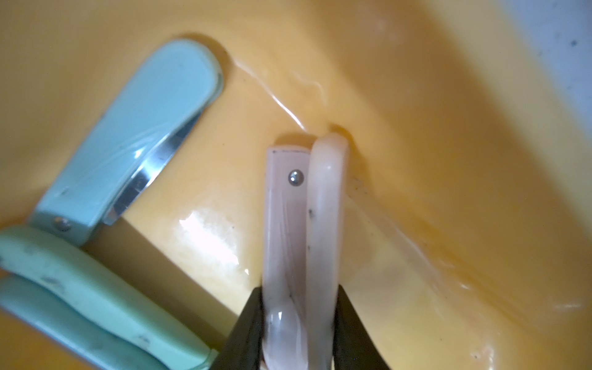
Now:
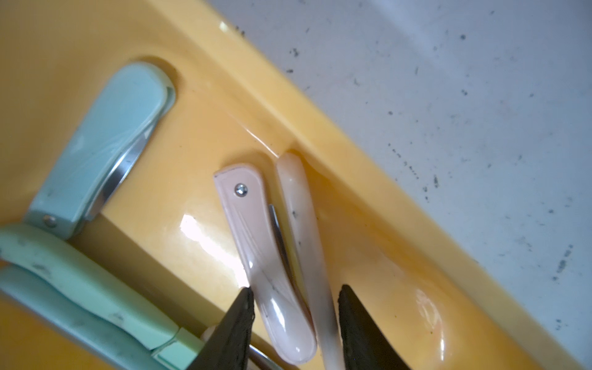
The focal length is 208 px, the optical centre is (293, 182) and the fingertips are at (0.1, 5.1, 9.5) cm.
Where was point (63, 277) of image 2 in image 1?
[80, 292]
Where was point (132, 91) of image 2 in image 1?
[176, 74]
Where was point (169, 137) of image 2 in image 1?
[211, 134]
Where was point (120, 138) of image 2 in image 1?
[155, 131]
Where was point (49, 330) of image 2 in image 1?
[61, 354]
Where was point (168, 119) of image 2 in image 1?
[212, 112]
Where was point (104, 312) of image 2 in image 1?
[128, 334]
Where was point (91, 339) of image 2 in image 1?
[111, 364]
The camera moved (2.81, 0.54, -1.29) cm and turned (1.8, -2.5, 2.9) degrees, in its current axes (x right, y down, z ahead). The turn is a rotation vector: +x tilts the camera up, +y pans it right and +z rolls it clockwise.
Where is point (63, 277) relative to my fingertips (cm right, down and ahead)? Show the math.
Same point in image 1: (80, 292)
Lens distortion: small
Corrected for the turn = (80, 292) rotated by (-1.8, 2.5, -2.9) degrees = (100, 306)
Disparity in x = 100 - 63 = 37 px
Pixels from centre = 100 - 293 = -193 px
Depth = (focal length * move right - pixels from centre * move ahead) / disparity = (208 * 2.81 - (-193) * (-1.29)) / 37 = (584.48 - 248.97) / 37 = 335.51 / 37 = 9.1 cm
Right of the camera ~ -10.1 cm
Down from the camera ~ 3.9 cm
Offset = (right, down, depth) - fingertips = (-10.1, 3.9, 9.1) - (0.1, 5.1, 9.5) = (-10.2, -1.2, -0.4) cm
Between the fingers? no
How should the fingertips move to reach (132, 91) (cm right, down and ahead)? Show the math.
Same point in image 1: (176, 74)
Lens distortion: small
Corrected for the turn = (176, 74) rotated by (-1.8, 2.5, -2.9) degrees = (184, 90)
Disparity in x = 184 - 132 = 52 px
Pixels from centre = 184 - 293 = -109 px
Depth = (focal length * move right - pixels from centre * move ahead) / disparity = (208 * 2.81 - (-109) * (-1.29)) / 52 = (584.48 - 140.61) / 52 = 443.87 / 52 = 8.5 cm
Right of the camera ~ -6.6 cm
Down from the camera ~ -3.5 cm
Offset = (right, down, depth) - fingertips = (-6.6, -3.5, 8.5) - (0.1, 5.1, 9.5) = (-6.7, -8.6, -1.0) cm
Between the fingers? no
